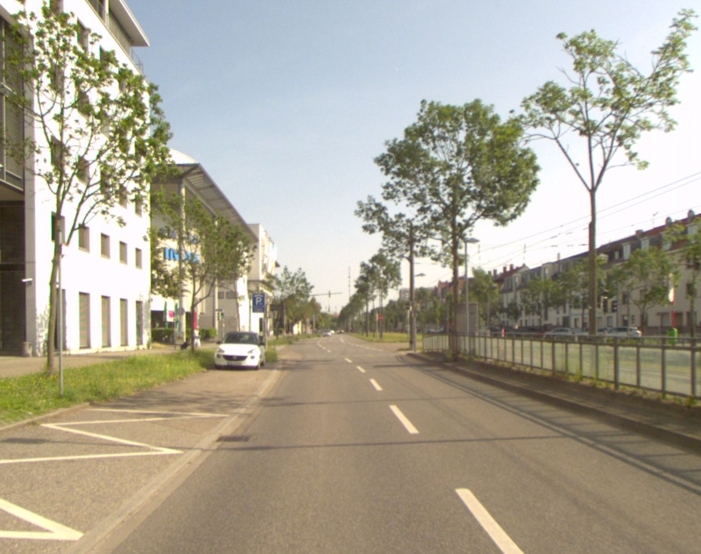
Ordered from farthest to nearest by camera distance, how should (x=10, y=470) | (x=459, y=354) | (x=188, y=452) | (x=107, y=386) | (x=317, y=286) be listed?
(x=317, y=286), (x=459, y=354), (x=107, y=386), (x=188, y=452), (x=10, y=470)

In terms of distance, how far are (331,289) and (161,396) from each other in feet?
176

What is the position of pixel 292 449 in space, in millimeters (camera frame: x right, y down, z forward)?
(-838, 2514, 7832)

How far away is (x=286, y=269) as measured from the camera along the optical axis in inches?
2531

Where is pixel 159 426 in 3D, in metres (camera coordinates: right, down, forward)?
(-3.38, 2.65, 9.56)

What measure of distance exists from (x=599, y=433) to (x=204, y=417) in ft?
23.2

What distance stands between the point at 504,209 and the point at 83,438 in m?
18.2

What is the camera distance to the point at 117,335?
32.1 metres

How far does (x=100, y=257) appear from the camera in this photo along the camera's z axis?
30.4 meters

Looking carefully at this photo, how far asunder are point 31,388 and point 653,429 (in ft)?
39.2

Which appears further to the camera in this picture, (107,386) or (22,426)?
(107,386)

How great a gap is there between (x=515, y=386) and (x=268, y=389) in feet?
22.3

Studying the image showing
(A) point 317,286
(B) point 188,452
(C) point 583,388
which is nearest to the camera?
(B) point 188,452

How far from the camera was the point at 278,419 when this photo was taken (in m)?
10.6

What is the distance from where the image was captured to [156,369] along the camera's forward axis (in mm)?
17558

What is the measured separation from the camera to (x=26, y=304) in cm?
2515

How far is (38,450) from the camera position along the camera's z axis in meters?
7.41

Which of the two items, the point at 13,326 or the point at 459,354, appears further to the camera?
the point at 13,326

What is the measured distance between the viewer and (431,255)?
28.4 metres

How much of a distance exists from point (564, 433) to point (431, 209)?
19.3 metres

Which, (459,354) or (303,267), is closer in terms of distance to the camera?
(459,354)

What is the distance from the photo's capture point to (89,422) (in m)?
9.59

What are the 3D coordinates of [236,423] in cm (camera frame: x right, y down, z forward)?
(-214, 276, 1016)
